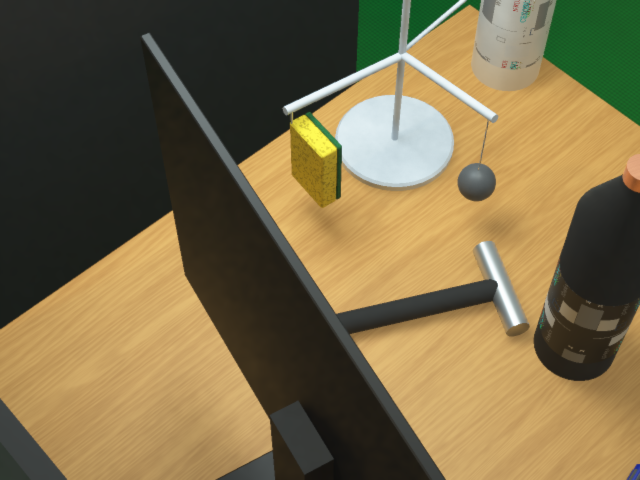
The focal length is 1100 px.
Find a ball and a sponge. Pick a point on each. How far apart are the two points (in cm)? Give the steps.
Ball: at (476, 182), depth ≈ 120.0 cm
Sponge: at (316, 159), depth ≈ 116.1 cm
Offset in the image plane ≈ 17.6 cm
Depth offset = 120.0 - 116.1 = 3.9 cm
Distance = √(offset in the image plane² + depth offset²) = √(17.6² + 3.9²) = 18.0 cm
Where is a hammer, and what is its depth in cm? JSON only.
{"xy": [450, 299], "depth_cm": 119.4}
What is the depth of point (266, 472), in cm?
109.7
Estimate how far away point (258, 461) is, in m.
1.103
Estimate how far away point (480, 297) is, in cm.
120.0
